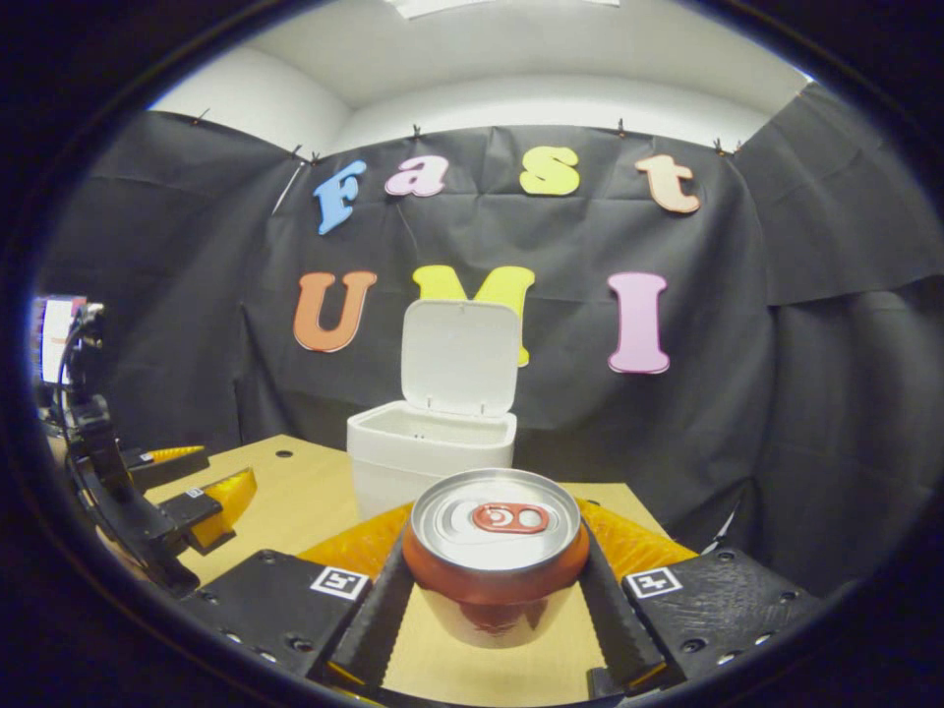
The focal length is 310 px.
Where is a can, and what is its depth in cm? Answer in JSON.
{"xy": [493, 534], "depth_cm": 8.9}
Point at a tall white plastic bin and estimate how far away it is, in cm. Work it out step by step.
Position in the image: (476, 327)
Edge pixels: (376, 408), (512, 414)
Span in the image = √((512 − 376)² + (414 − 408)²) = 136 px
Physical span ≈ 21.1 cm
Depth = focal length × physical span / span in the image = 310 × 21.1 / 136 = 48.1 cm
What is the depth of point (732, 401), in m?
0.684
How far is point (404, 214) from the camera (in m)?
0.887
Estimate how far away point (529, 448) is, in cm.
81.4
